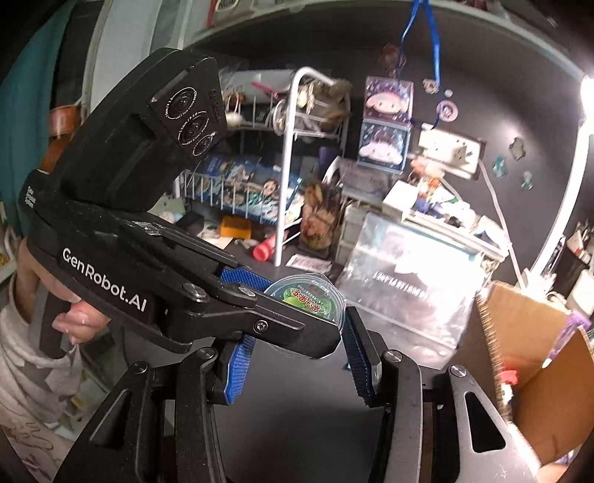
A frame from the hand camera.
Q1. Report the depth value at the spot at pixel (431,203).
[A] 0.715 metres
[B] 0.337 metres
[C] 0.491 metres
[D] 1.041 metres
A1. [B] 0.337 metres

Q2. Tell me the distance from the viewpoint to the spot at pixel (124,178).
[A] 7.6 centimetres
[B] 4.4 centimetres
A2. [A] 7.6 centimetres

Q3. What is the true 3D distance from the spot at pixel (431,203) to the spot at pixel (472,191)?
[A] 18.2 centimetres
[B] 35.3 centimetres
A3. [A] 18.2 centimetres

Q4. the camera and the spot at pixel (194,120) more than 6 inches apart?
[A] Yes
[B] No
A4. [B] No

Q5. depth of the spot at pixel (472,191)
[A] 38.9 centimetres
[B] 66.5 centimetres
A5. [A] 38.9 centimetres

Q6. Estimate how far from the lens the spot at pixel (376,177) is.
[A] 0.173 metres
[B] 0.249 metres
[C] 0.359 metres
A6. [C] 0.359 metres

